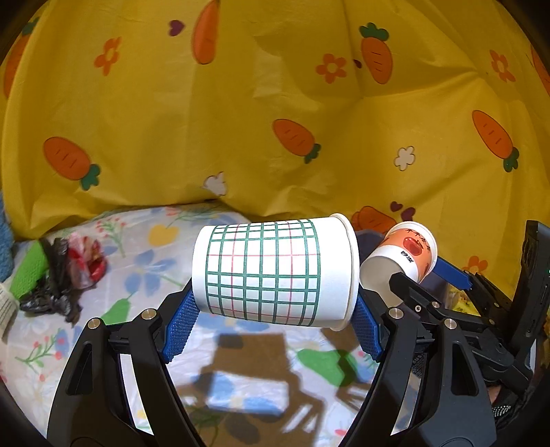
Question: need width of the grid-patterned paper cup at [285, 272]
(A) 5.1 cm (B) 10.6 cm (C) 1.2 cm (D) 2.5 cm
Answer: A

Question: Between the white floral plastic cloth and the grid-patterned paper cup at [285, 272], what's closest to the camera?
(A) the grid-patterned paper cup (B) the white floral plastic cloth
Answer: A

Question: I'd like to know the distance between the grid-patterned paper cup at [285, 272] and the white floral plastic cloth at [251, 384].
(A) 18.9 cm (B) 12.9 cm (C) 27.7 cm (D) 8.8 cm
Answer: A

